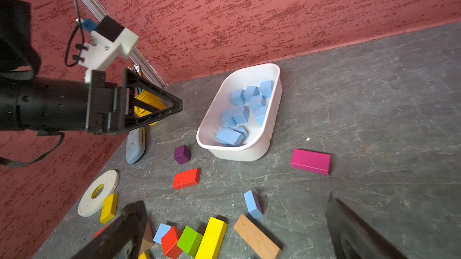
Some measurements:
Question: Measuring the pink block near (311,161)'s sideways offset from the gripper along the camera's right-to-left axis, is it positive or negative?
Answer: Negative

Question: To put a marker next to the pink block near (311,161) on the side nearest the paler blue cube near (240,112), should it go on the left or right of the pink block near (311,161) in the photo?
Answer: Left

